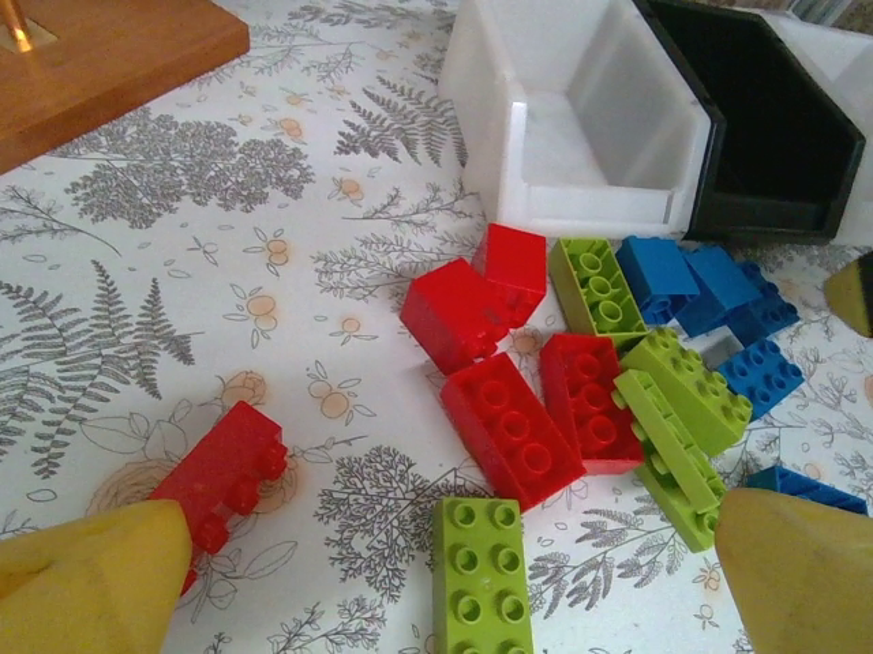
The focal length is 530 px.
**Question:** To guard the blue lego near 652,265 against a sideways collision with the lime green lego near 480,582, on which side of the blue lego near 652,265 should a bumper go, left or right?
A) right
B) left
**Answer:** B) left

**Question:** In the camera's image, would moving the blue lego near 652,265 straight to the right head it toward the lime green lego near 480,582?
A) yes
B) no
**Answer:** B) no

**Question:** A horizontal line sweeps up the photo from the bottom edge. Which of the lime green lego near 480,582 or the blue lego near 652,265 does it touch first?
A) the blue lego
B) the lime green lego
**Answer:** B) the lime green lego

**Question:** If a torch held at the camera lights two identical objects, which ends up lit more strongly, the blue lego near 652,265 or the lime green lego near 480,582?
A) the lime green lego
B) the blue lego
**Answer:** A) the lime green lego

